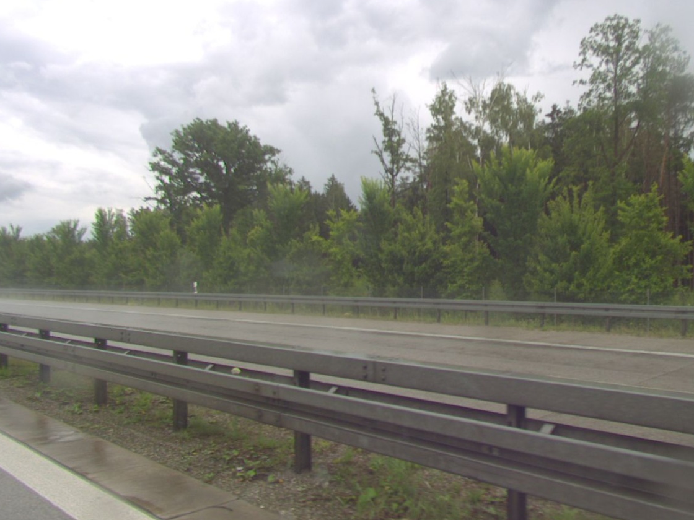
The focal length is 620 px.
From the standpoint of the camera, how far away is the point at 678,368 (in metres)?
9.79

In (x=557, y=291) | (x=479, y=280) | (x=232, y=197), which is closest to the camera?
(x=557, y=291)

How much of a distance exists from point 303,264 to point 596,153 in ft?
76.2

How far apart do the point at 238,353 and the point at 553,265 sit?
11.5 m

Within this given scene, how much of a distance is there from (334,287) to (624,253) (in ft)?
48.1

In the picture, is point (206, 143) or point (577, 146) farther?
point (206, 143)

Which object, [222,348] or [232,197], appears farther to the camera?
[232,197]

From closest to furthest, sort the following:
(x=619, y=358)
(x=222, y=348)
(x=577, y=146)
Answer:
1. (x=619, y=358)
2. (x=222, y=348)
3. (x=577, y=146)

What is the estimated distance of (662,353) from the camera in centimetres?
1165

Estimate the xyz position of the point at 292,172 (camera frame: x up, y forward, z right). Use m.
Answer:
(10.87, 80.80, -6.73)

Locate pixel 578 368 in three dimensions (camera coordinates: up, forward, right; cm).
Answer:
(-180, 1004, 391)

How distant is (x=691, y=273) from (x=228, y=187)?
64537 mm

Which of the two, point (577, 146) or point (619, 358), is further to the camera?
point (577, 146)

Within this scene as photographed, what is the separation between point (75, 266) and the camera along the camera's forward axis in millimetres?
52884

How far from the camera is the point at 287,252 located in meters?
32.0

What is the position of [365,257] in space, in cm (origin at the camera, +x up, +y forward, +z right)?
(12, 2803, 89)

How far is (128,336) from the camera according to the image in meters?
18.6

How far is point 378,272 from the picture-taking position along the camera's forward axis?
2737 cm

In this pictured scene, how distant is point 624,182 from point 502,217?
2358cm

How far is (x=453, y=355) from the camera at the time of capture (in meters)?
12.3

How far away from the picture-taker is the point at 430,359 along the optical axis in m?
11.9

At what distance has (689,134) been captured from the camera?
58.7 metres

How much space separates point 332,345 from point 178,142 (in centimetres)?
6739
